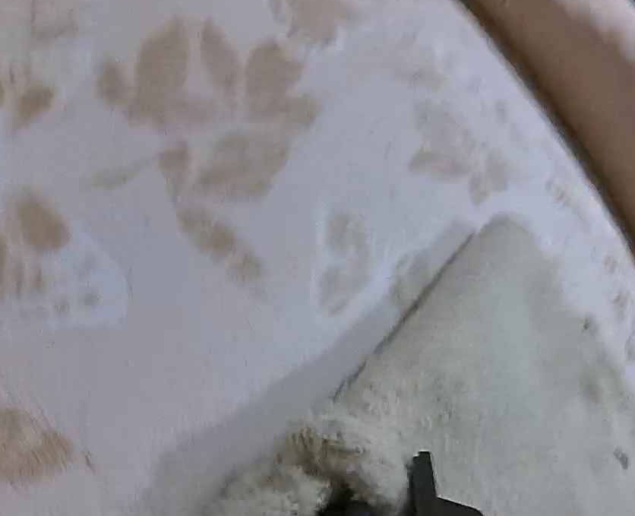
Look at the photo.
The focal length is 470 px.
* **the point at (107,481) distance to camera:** 0.086m
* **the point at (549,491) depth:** 0.162m
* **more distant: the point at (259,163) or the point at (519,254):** the point at (519,254)
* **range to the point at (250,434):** 0.111m
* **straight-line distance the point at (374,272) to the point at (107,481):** 0.113m
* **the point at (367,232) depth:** 0.175m
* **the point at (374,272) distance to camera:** 0.166m
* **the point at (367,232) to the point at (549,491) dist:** 0.133m
